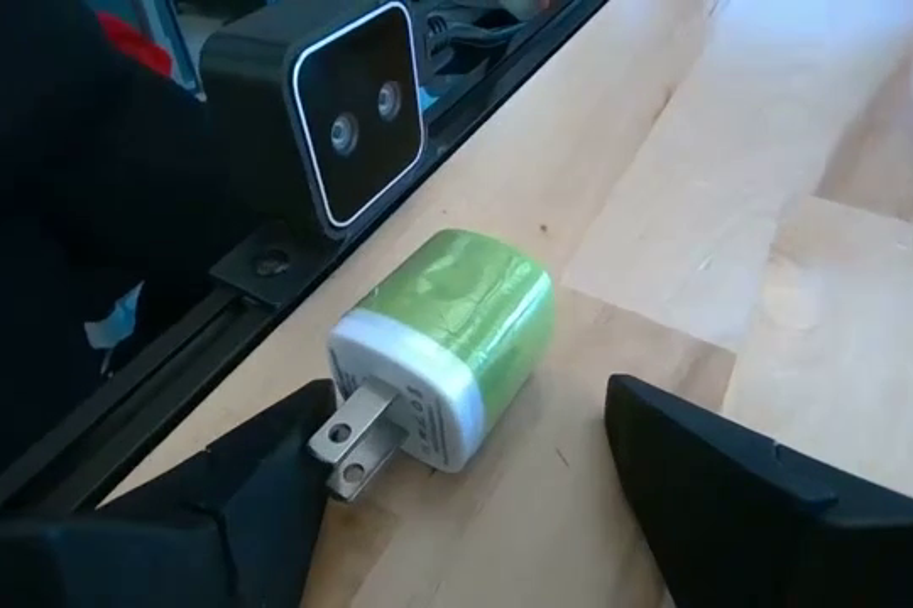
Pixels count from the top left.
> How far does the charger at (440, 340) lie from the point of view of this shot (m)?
0.081 m
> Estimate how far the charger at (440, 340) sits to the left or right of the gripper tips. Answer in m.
0.009 m to the left
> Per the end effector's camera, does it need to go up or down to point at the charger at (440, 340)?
up
